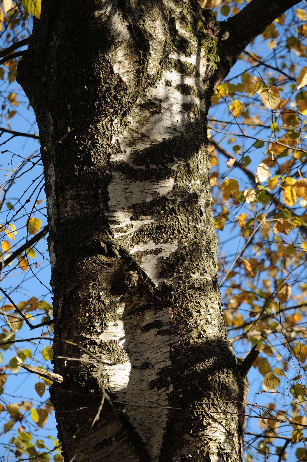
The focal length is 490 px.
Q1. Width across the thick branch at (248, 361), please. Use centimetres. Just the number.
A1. 1.6

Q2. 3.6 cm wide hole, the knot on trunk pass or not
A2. No.

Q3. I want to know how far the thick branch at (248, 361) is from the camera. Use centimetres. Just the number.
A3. 82.6

